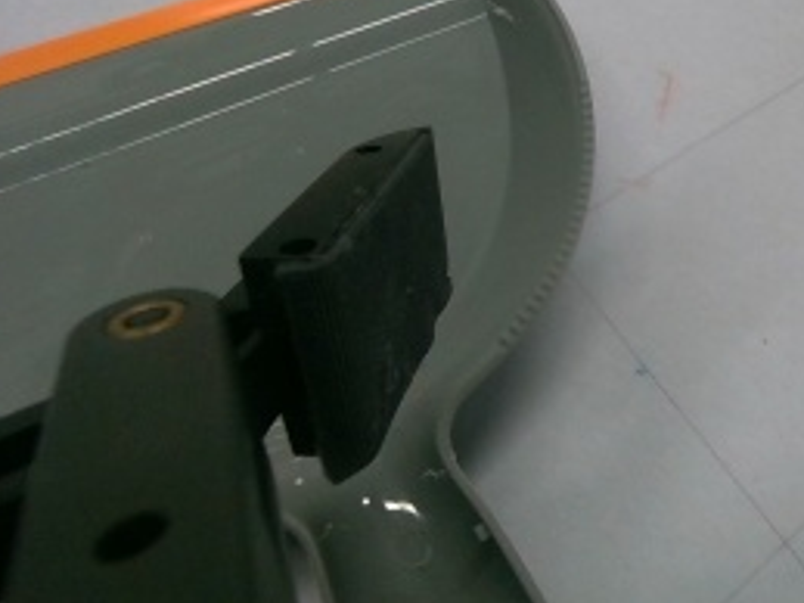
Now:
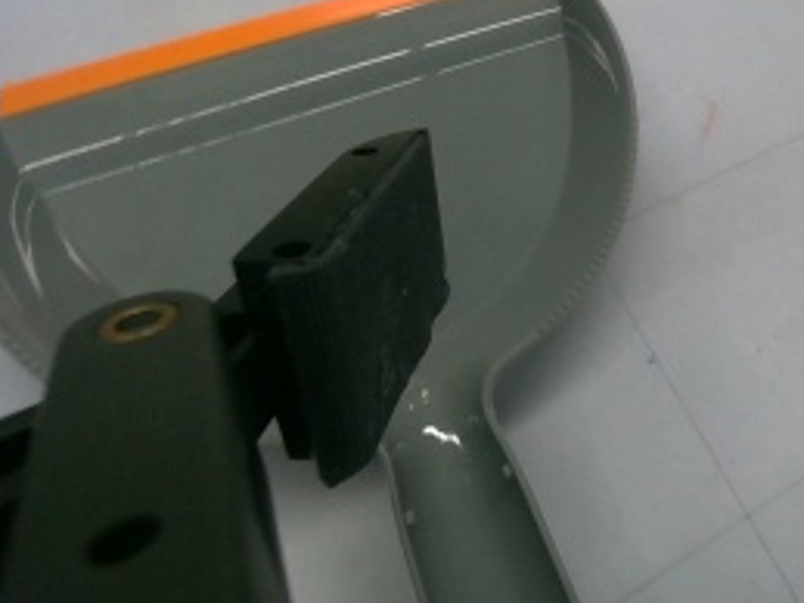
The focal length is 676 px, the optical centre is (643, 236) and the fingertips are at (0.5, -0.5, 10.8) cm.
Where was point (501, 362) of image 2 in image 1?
[457, 395]
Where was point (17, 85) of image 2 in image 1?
out of view
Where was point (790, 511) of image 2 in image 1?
out of view
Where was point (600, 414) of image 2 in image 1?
[588, 443]
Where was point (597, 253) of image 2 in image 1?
[559, 251]
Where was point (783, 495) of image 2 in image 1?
out of view
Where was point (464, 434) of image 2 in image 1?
[419, 496]
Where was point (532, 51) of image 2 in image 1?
[445, 38]
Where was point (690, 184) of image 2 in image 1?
[656, 164]
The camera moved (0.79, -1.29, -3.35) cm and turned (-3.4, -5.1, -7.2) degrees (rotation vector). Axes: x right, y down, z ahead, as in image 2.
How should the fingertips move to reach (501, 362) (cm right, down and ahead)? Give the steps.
Match in image 1: (457, 395)
Lens distortion: small
Corrected for the turn = (457, 395) rotated by (3.4, 5.1, 7.2) degrees = (507, 330)
Disparity in y = 330 - 362 = -32 px
Pixels from centre = 330 - 236 = 94 px
Depth = (focal length · move down - pixels from centre · move ahead) / disparity = (676 · (-1.29) - 94 · (-3.35)) / (-32) = (-872.04 - (-314.9)) / (-32) = -557.14 / (-32) = 17.4 cm
Right of the camera = (x - centre x) · depth / focal length = (501 - 643) · 17.4 / 676 = -3.7 cm
Down from the camera = (y - centre y) · depth / focal length = (362 - 236) · 17.4 / 676 = 3.2 cm
Offset = (right, down, depth) - fingertips = (-3.7, 3.2, 17.4) - (0.5, -0.5, 10.8) = (-4.2, 3.7, 6.6) cm
Between the fingers? no
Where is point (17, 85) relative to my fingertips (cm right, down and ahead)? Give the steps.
Match in image 1: out of view, so can't triangulate
Depth ≈ 20.4 cm
Right of the camera ≈ -19.1 cm
Down from the camera ≈ -4.6 cm
Offset = (right, down, depth) - fingertips = (-19.1, -4.6, 20.4) - (0.5, -0.5, 10.8) = (-19.6, -4.1, 9.6) cm
Between the fingers? no
